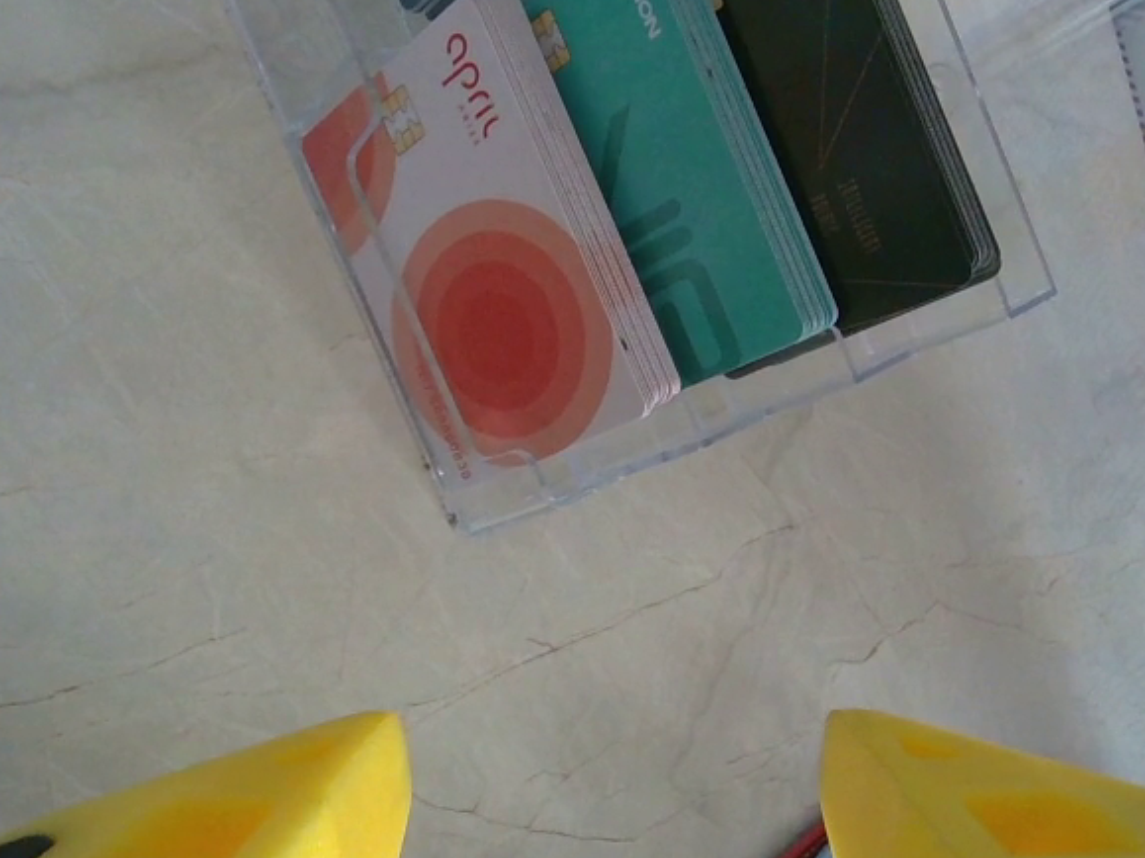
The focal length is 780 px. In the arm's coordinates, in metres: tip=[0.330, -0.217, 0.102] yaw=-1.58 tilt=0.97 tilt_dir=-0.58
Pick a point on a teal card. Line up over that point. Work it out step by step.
Teal card: pixel (679, 200)
Where the gripper would land: (355, 736)
Offset right in the picture ≈ 0.029 m
Offset up in the picture ≈ 0.099 m
Picture right, in the arm's axes = (cos(yaw), sin(yaw)) = (cos(-1.58), sin(-1.58)) = (-0.009, -1.000)
Picture up, in the arm's axes = (-sin(yaw), cos(yaw)) = (1.000, -0.009)
Move = offset right × picture right + offset up × picture up = 0.029 × (-0.009, -1.000) + 0.099 × (1.000, -0.009) = (0.099, -0.030) m
New position = tip + move = (0.330, -0.217) + (0.099, -0.030) = (0.429, -0.247) m
Distance to move = √(0.099² + (-0.030)²) = 0.103 m
Lined up before moving (within 0.02 m)? 0.103 ≥ 0.02, so no
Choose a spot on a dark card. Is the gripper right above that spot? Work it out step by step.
Dark card: pixel (857, 161)
Where the gripper would land: (355, 736)
Offset right in the picture ≈ 0.054 m
Offset up in the picture ≈ 0.106 m
Picture right, in the arm's axes = (cos(yaw), sin(yaw)) = (cos(-1.58), sin(-1.58)) = (-0.009, -1.000)
Picture up, in the arm's axes = (-sin(yaw), cos(yaw)) = (1.000, -0.009)
Move = offset right × picture right + offset up × picture up = 0.054 × (-0.009, -1.000) + 0.106 × (1.000, -0.009) = (0.106, -0.055) m
New position = tip + move = (0.330, -0.217) + (0.106, -0.055) = (0.436, -0.272) m
Distance to move = √(0.106² + (-0.055)²) = 0.119 m
Lined up (within 0.02 m)? 0.119 ≥ 0.02, so no
